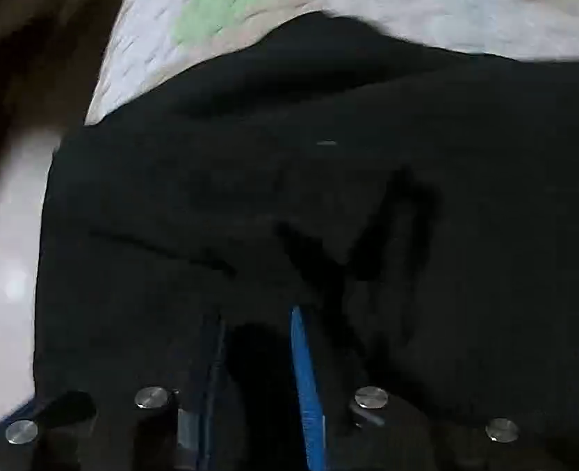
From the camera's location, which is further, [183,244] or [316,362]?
[183,244]

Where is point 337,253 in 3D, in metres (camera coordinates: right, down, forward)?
(0.014, 0.005, 0.123)

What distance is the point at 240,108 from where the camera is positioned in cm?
15.8

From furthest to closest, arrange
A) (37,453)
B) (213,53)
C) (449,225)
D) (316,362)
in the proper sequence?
(213,53)
(449,225)
(316,362)
(37,453)

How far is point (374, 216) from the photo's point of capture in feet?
0.397

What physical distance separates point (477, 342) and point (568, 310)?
0.029 metres

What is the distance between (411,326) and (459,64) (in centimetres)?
8.6

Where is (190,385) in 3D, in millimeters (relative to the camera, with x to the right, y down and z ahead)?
(-20, 32, 86)

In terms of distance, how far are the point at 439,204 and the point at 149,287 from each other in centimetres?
10.3

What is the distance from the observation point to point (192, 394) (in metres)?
0.083

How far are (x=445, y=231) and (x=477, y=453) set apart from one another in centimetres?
6.9

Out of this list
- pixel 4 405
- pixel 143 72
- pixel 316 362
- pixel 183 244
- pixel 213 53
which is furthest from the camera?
pixel 4 405

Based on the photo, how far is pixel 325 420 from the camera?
7.6 centimetres

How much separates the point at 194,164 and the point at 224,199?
0.019 meters

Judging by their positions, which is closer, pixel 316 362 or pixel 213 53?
pixel 316 362

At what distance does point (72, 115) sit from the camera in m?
0.858

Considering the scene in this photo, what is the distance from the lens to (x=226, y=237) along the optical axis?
0.136 metres

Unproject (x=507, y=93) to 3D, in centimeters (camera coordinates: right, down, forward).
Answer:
(6.7, -4.2, 11.3)

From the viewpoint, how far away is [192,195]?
14.5cm

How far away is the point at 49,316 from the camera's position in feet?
0.530

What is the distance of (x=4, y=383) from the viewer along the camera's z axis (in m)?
0.693
